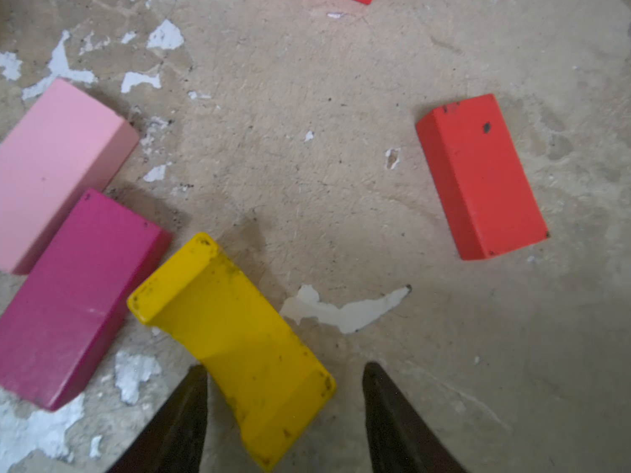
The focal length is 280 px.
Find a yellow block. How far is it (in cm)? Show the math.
Pixel: (199, 300)
Edge pixels: (163, 264), (303, 429)
Span in the image = √((303 - 163)² + (429 - 264)²) = 216 px
True span ≈ 5.9 cm
Depth = focal length · true span / span in the image = 280 · 5.9 / 216 = 7.6 cm
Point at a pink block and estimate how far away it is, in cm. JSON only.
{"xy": [65, 149], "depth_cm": 9.7}
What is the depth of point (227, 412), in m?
0.102
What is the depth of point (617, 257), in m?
0.129
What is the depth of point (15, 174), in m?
0.095
